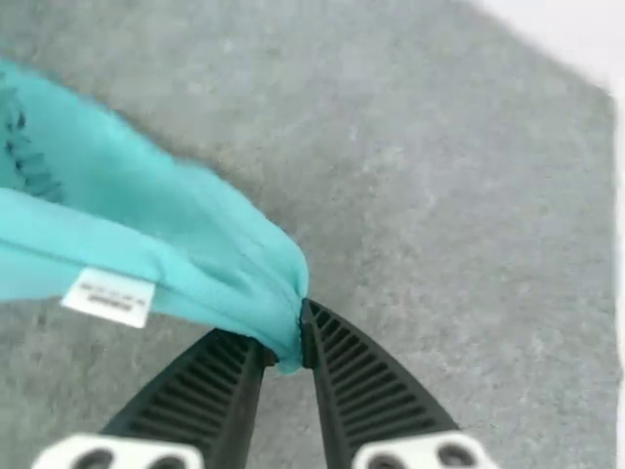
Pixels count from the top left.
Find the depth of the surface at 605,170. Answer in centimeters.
Approx. 47.5cm.

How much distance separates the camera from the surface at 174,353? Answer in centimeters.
Approx. 23.9cm.

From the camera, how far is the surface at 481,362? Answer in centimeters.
Approx. 34.4cm.

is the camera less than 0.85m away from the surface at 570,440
Yes.

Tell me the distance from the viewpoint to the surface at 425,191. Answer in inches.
Approx. 13.6in.

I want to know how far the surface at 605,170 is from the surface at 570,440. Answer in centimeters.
Approx. 27.9cm.

